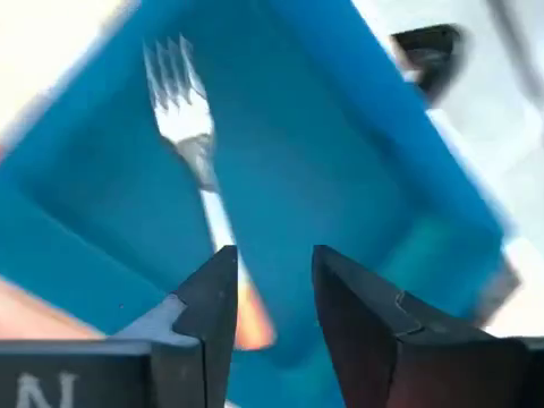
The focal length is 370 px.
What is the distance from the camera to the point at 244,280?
0.260 meters

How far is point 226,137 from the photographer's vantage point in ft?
0.763

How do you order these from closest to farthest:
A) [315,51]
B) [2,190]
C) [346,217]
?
[2,190] < [315,51] < [346,217]

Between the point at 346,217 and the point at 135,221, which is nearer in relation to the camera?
the point at 135,221

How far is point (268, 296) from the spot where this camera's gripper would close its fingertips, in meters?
0.168

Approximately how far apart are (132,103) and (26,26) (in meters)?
0.062

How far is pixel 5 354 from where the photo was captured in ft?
0.105

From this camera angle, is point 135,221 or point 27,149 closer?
point 27,149

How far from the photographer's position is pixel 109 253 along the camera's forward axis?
0.718 feet

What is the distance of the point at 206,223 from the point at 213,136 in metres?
0.057

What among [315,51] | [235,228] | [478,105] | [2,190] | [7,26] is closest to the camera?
[2,190]

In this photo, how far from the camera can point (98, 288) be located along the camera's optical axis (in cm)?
18.8

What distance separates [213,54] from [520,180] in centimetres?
39.3

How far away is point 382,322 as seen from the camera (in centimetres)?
6.7

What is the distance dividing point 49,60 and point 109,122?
0.043 metres

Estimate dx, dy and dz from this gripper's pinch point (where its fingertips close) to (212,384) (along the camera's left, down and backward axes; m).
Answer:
(0.014, 0.013, 0.046)

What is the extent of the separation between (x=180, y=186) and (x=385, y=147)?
14.1 centimetres

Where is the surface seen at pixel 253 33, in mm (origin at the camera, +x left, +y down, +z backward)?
(12, -104, -225)

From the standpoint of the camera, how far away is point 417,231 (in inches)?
12.04

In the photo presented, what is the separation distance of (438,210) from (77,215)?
246mm

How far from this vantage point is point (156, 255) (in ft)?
0.758

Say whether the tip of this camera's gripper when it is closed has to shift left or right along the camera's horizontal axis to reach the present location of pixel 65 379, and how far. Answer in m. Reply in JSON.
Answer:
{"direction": "left", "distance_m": 0.022}

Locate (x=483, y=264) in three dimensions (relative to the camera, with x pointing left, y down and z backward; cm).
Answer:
(-14.5, 4.2, -26.2)

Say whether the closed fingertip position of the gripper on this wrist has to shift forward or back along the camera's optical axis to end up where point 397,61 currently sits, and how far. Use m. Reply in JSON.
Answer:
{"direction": "forward", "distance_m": 0.080}

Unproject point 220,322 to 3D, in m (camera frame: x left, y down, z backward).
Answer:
(0.010, 0.022, -0.068)

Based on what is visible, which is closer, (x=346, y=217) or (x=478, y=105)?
(x=346, y=217)

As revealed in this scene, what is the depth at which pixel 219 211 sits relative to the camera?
0.793 feet
